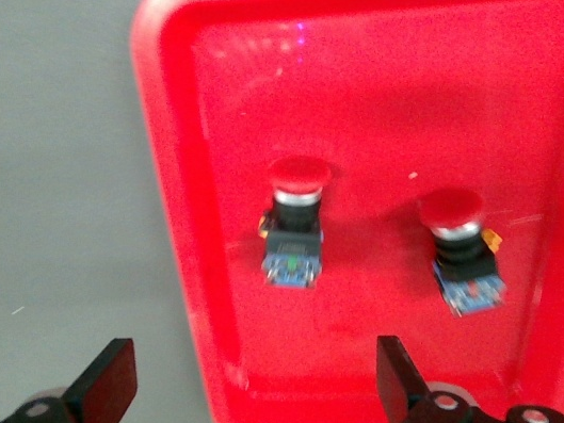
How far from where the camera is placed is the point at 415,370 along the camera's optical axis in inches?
4.84

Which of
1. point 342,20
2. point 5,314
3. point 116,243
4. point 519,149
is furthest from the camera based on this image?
point 5,314

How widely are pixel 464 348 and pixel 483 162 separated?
145 millimetres

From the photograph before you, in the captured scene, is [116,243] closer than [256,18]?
No

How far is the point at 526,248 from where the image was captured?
0.882 feet

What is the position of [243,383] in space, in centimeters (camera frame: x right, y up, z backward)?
(-3.1, -13.6, -32.8)

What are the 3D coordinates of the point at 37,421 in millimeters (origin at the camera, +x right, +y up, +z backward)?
(-60, -51, -101)

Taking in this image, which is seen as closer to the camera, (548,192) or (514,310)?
(548,192)

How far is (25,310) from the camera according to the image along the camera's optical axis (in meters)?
0.314

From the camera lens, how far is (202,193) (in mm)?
256

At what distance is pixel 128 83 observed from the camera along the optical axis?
0.239m

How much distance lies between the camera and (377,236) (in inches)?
10.64

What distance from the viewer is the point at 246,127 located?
0.244m

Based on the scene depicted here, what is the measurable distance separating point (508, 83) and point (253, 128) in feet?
0.475

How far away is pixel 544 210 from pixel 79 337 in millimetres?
344

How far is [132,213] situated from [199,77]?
0.102 metres

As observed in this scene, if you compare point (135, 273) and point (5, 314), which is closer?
point (135, 273)

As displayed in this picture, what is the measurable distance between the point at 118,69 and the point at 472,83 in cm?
20.0

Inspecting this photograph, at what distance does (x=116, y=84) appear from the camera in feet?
0.784

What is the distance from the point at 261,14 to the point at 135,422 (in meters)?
0.342

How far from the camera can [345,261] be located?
0.279m

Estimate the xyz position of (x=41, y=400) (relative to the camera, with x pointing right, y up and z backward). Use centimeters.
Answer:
(-6.3, -5.0, -10.8)

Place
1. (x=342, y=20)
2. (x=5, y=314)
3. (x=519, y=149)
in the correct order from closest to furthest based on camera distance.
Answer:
(x=342, y=20), (x=519, y=149), (x=5, y=314)
